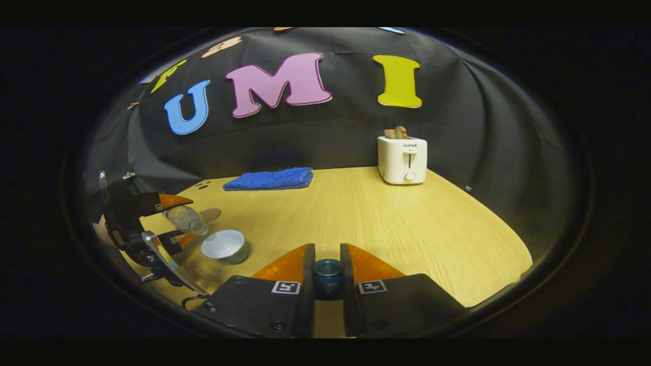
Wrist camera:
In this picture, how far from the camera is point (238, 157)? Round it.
It's 57 centimetres away.
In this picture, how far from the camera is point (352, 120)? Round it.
It's 46 centimetres away.
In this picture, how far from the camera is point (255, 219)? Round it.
It's 32 centimetres away.
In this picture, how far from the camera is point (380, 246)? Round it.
It's 21 centimetres away.
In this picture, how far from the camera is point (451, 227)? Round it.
It's 21 centimetres away.
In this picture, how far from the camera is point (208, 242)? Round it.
It's 19 centimetres away.
